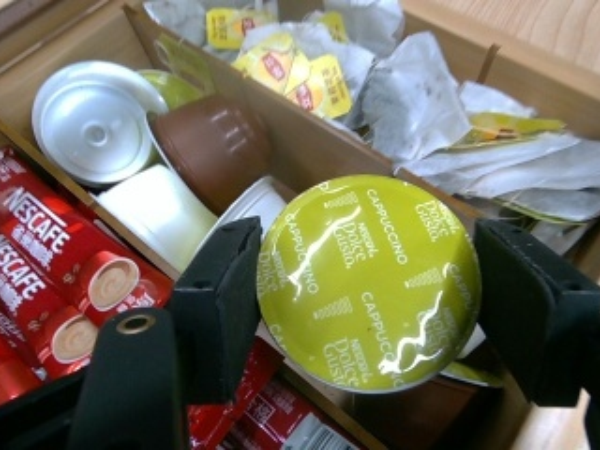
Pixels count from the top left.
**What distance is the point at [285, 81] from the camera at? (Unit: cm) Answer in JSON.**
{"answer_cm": 17.5}

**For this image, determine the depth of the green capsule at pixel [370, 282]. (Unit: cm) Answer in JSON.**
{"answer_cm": 8.1}

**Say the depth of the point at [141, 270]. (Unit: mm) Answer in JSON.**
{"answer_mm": 118}

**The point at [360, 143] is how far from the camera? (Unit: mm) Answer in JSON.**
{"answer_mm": 138}

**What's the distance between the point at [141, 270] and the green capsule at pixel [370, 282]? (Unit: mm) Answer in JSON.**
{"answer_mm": 70}

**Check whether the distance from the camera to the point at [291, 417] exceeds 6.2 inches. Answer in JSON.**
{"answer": false}

